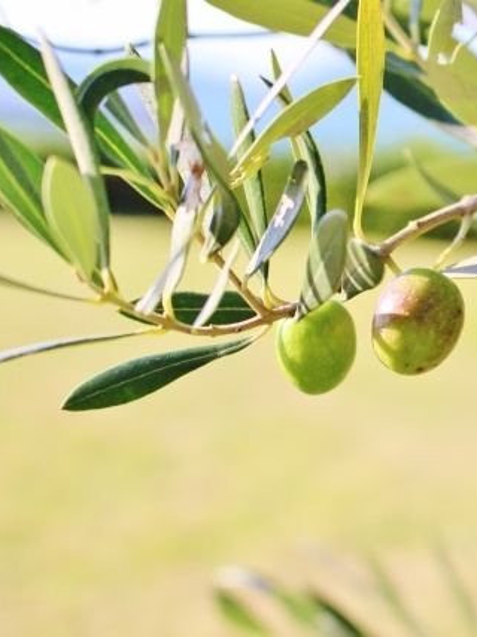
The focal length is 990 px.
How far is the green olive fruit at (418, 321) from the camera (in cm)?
25.6
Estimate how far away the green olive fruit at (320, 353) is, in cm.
26.9
